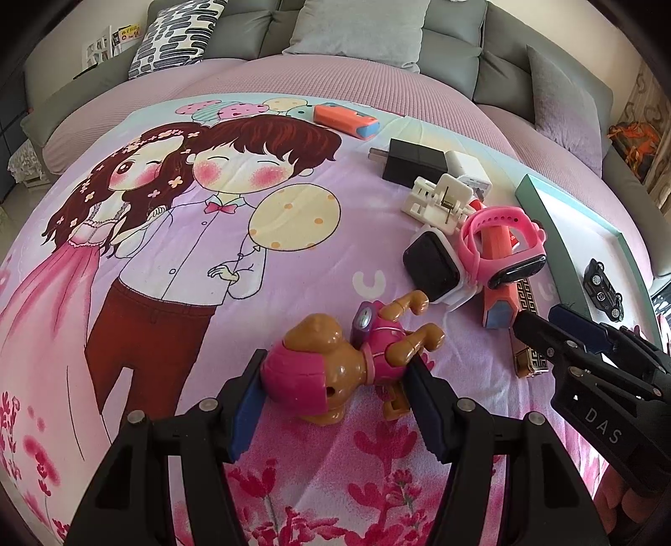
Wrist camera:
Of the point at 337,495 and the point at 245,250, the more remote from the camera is the point at 245,250.
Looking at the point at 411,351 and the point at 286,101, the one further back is the point at 286,101.
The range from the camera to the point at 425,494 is 9.1 cm.
